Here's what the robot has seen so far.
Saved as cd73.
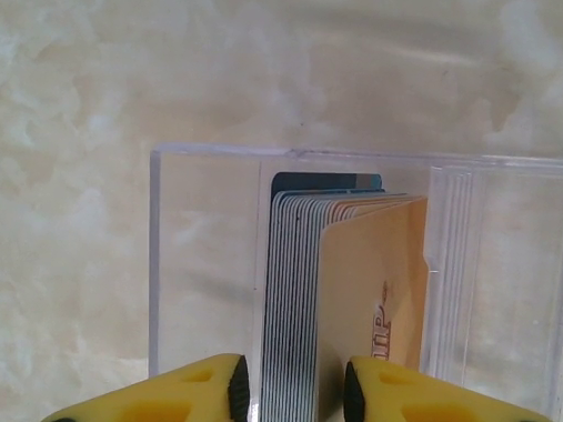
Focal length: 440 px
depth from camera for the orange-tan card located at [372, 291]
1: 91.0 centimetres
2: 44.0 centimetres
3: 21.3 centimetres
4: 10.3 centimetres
4
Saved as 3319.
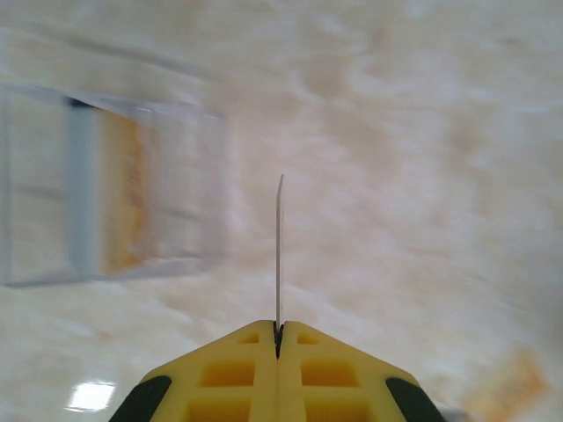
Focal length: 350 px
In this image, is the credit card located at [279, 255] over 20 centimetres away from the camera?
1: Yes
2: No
1
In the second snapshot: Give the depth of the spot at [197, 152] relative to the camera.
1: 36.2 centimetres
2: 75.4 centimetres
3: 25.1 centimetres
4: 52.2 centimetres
3
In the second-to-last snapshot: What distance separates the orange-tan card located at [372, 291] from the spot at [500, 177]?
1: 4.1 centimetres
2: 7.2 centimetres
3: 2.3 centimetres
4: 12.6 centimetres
2
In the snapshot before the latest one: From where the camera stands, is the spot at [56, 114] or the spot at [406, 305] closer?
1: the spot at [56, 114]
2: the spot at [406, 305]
2
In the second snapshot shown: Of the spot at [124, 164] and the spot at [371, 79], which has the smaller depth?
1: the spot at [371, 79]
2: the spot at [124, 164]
2
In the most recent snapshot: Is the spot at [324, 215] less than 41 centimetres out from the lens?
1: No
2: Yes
2
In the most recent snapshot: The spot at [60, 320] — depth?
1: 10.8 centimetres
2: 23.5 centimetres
2
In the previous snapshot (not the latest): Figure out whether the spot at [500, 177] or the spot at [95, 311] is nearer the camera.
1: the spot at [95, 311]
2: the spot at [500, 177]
2
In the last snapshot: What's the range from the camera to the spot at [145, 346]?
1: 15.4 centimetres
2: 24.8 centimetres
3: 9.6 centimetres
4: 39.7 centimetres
2
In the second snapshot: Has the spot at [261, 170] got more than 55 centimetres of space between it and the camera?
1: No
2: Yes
1
